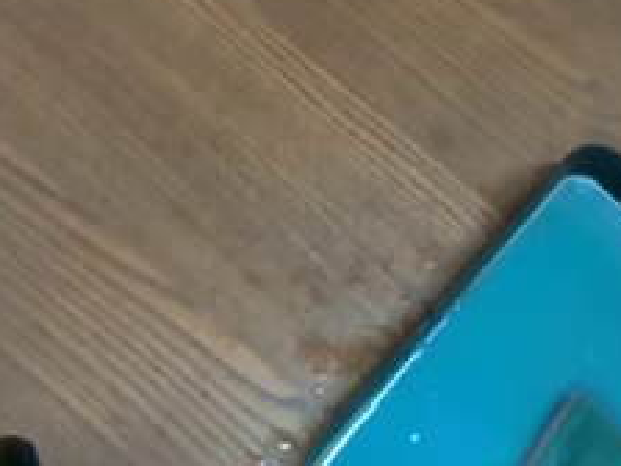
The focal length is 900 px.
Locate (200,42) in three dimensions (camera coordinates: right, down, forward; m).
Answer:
(-0.066, -0.119, 0.577)

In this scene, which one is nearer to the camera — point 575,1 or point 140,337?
point 140,337

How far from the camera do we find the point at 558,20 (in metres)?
0.598

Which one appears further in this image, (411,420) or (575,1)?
(575,1)

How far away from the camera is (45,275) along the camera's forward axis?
20.76 inches

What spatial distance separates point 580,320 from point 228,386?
206 millimetres

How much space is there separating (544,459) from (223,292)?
0.668 ft

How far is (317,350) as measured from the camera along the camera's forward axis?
1.709 ft

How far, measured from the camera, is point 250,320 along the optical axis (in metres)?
0.525

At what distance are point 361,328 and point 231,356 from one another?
7.3cm

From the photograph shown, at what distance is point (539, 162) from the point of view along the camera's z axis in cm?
56.4

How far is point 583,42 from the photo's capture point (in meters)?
0.594

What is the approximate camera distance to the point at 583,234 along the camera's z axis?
0.541 meters

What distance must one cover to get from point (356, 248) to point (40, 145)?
189 mm

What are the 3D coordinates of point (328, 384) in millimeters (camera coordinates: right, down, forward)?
(12, 84, 516)

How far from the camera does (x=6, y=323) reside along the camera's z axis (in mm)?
519

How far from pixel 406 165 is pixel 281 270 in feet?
0.331

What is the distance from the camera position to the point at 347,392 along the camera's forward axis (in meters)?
0.515

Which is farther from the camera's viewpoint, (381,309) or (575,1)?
(575,1)

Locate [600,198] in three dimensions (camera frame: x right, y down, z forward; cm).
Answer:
(18.3, -2.1, 54.9)

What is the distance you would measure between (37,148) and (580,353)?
336 mm
